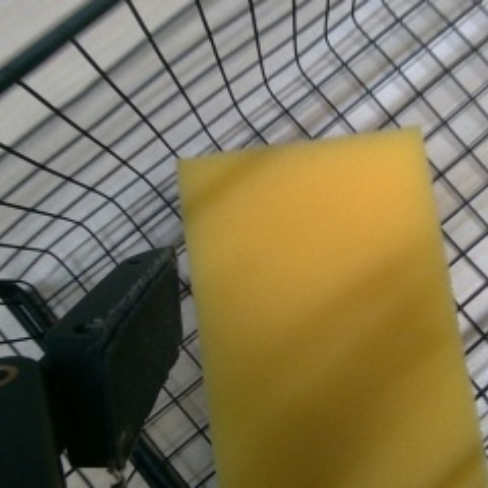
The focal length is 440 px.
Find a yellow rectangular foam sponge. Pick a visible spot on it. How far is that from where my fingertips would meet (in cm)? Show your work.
Where the fingertips would meet: pixel (338, 273), depth ≈ 11.4 cm
Yellow rectangular foam sponge: pixel (332, 314), depth ≈ 11.1 cm
Forward = object depth − fingertip depth = 11.1 − 11.4 = -0.3 cm
Right of the fingertips ≈ -0.2 cm
Down from the fingertips ≈ 1.0 cm
Straight-line distance = √(forward² + right² + down²) = √((-0.3)² + (-0.2)² + 1.0²) = 1.1 cm
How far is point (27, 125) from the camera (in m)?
0.155
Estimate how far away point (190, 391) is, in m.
0.147
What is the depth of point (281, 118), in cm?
15.6
